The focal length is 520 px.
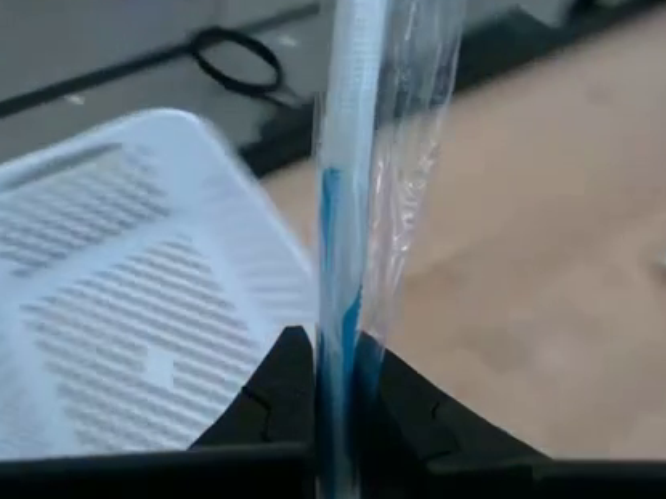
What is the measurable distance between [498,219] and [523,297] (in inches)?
2.38

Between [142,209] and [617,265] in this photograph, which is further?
[617,265]

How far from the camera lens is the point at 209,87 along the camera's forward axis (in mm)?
1545

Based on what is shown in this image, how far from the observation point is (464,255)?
1.156 ft

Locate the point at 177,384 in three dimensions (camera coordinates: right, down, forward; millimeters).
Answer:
(-84, 73, 272)

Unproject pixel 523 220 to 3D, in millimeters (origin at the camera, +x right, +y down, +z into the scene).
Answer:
(131, -20, 376)

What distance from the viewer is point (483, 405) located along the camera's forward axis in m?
0.300

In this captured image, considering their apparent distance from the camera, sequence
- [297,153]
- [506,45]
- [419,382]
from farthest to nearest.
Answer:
1. [506,45]
2. [297,153]
3. [419,382]

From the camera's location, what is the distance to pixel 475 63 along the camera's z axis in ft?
1.431

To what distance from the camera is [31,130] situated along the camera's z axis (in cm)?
138.1

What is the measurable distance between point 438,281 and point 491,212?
2.88 inches

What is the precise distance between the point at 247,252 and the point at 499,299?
0.542 feet

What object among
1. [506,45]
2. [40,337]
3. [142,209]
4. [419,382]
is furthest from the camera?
[506,45]

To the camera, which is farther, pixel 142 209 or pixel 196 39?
pixel 196 39

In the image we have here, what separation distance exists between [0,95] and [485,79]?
1539 mm

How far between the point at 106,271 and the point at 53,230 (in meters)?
0.040

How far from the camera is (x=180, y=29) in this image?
5.631ft

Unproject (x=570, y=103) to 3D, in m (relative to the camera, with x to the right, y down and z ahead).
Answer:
(0.194, -0.120, 0.450)

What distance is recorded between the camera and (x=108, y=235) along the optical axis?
302 mm

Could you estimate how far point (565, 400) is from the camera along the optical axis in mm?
310

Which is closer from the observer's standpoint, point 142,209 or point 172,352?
point 172,352

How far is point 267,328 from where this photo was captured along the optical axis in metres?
0.295

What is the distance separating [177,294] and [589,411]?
24.7 cm
